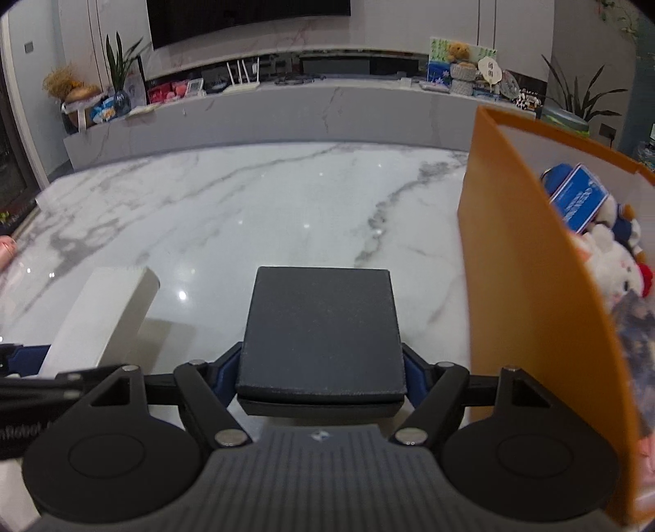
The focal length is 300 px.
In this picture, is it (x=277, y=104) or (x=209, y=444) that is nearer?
(x=209, y=444)

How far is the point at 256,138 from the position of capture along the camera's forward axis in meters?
1.341

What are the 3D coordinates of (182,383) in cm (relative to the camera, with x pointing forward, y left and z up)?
(8.0, 4.0, -3.2)

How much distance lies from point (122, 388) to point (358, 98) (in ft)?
5.038

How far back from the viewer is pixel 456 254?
263mm

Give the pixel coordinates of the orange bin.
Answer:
(512, 254)

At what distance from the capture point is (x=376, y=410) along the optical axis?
0.339 feet

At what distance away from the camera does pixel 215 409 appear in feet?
0.221

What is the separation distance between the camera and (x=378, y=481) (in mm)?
43

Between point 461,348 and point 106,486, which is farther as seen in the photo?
point 461,348

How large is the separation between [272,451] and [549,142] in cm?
37.6

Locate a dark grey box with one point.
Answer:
(321, 332)

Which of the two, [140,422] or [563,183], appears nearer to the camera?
[140,422]

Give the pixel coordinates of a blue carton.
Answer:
(579,197)

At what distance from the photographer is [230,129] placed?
4.190 ft

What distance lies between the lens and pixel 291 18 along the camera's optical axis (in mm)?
1181

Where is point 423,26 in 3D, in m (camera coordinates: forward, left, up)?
(1.156, -0.559, 1.341)

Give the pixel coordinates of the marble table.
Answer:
[246, 213]

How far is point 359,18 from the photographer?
1203 mm
